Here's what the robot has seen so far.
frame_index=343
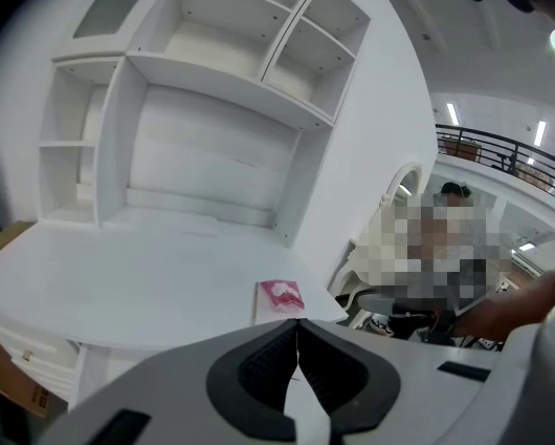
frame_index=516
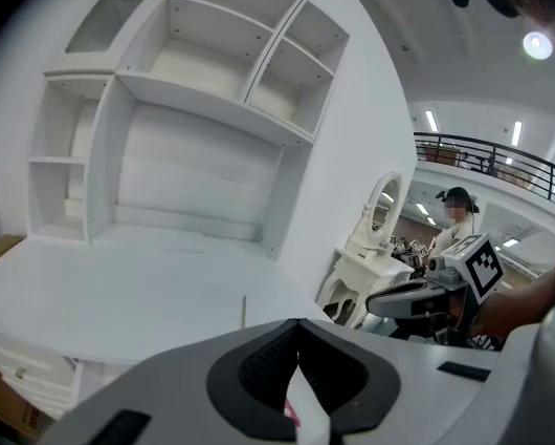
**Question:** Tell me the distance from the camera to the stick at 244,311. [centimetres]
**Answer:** 34.1 centimeters

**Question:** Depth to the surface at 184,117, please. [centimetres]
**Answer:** 56.2 centimeters

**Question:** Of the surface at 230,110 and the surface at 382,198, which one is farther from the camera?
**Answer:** the surface at 382,198

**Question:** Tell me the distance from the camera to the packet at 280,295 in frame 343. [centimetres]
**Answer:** 32.5 centimeters

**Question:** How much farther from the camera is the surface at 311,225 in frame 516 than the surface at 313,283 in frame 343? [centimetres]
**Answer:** 57.3 centimeters

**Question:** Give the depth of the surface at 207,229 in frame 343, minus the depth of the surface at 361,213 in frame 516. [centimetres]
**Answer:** -68.5 centimeters

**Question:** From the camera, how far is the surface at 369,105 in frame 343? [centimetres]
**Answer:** 79.0 centimeters

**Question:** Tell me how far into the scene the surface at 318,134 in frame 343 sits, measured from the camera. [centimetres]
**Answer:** 60.0 centimeters

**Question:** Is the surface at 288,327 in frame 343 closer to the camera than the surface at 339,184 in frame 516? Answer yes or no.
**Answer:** yes

